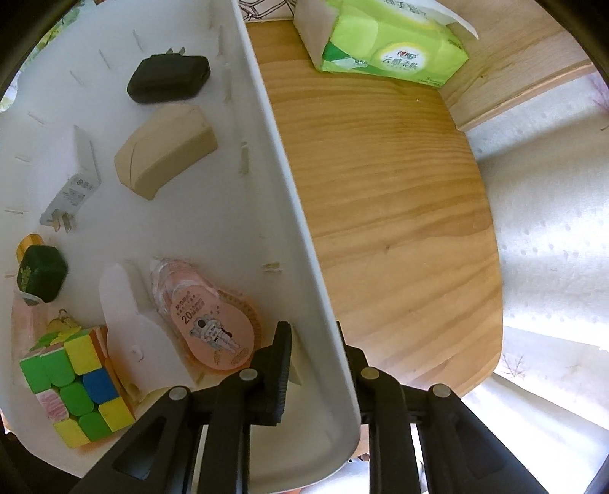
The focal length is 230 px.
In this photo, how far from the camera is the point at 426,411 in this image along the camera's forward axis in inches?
2.57

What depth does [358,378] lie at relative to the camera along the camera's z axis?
0.262ft

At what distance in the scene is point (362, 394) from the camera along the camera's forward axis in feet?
0.251

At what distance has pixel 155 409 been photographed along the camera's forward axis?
0.195ft

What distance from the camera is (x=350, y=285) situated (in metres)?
0.180

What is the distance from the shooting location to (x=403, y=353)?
0.629 feet

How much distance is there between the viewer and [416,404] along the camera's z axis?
6.9cm
